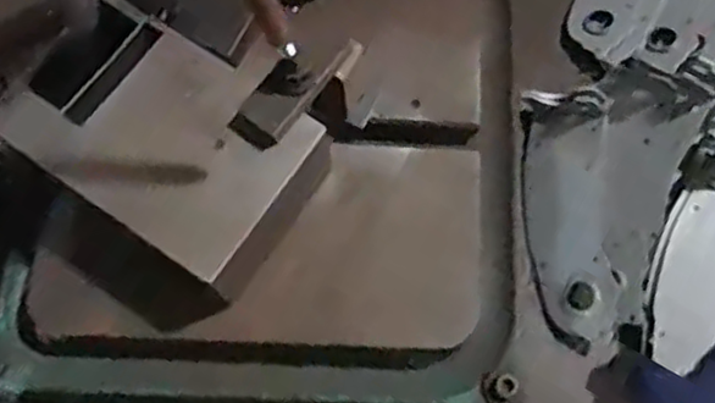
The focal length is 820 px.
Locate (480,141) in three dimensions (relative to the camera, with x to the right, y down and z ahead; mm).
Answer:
(92, -46, 605)

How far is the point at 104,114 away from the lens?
1.723ft

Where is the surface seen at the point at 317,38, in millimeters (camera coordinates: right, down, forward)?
(-29, -123, 607)

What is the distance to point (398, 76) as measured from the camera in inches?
23.74

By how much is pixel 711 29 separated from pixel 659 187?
15.3cm

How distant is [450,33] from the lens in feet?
2.033

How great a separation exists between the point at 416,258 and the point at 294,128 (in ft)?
0.428

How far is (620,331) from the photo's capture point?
0.603m

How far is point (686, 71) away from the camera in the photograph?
0.612 metres

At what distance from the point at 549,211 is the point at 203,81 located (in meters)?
0.283

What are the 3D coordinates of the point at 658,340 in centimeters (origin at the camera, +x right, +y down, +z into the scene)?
(21.4, 9.5, 58.8)

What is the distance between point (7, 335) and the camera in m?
0.604

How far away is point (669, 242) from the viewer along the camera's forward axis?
0.600 meters

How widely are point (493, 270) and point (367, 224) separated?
0.094 m

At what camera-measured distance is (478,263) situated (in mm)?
571

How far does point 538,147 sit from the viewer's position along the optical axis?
65.2 centimetres
